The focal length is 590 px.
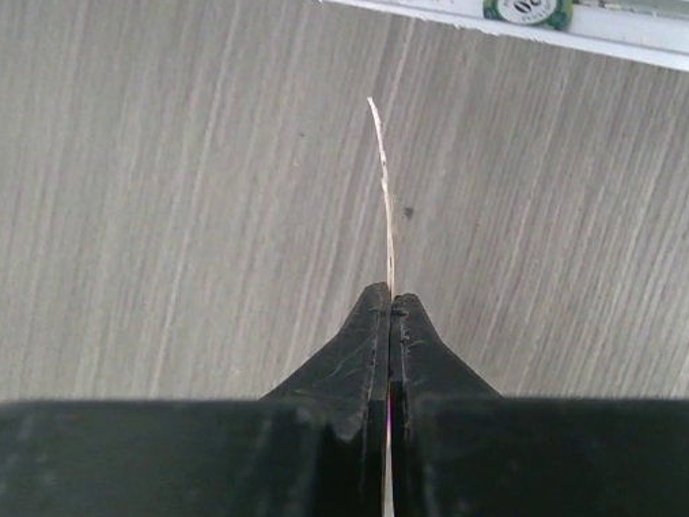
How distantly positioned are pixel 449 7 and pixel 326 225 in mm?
123

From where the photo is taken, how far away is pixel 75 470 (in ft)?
0.111

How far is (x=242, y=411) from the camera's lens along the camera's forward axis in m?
0.035

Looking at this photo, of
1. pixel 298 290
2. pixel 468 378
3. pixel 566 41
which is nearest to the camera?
pixel 468 378

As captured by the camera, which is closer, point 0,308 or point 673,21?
point 673,21

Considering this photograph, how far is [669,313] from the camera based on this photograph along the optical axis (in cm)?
19.9

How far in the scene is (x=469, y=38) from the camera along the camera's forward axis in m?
0.228

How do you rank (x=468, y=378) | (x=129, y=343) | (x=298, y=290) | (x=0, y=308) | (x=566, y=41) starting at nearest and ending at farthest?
1. (x=468, y=378)
2. (x=566, y=41)
3. (x=298, y=290)
4. (x=129, y=343)
5. (x=0, y=308)

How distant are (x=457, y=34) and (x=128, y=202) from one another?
0.189m

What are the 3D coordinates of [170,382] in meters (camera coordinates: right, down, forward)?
(-0.087, 0.063, 0.309)

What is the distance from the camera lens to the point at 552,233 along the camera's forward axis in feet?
0.711

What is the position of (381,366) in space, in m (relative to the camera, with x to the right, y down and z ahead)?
(0.006, 0.018, 0.096)

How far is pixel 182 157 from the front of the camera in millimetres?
298

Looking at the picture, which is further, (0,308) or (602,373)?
(0,308)

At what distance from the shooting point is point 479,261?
23.0 cm

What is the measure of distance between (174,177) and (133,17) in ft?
0.288

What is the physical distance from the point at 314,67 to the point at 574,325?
15.6 cm

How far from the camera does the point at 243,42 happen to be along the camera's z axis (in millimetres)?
278

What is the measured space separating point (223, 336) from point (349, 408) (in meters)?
0.222

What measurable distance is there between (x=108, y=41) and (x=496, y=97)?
0.213 metres

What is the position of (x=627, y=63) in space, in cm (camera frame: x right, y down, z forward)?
(10.3, -7.1, 20.1)

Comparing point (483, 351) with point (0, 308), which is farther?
point (0, 308)

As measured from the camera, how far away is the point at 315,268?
10.47 inches
